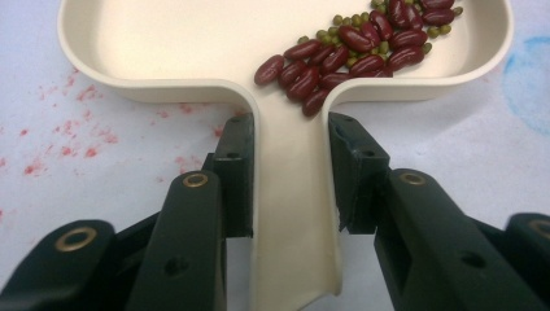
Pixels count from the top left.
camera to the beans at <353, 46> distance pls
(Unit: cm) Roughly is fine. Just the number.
11
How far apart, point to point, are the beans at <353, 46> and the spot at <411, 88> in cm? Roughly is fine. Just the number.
3
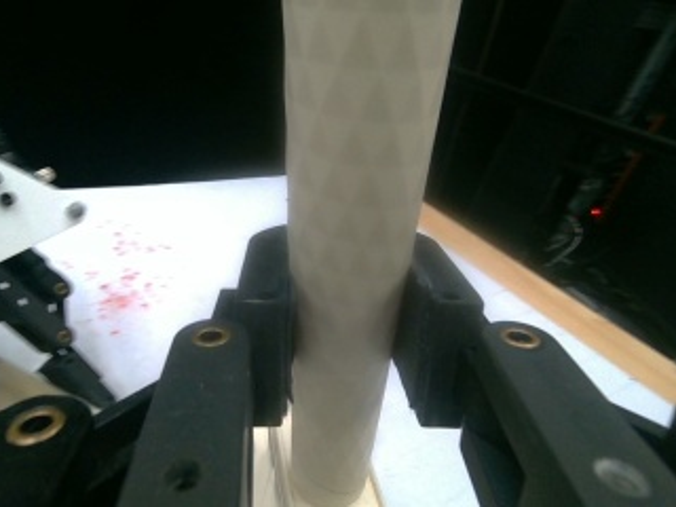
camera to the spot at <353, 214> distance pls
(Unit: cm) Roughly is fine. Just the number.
8
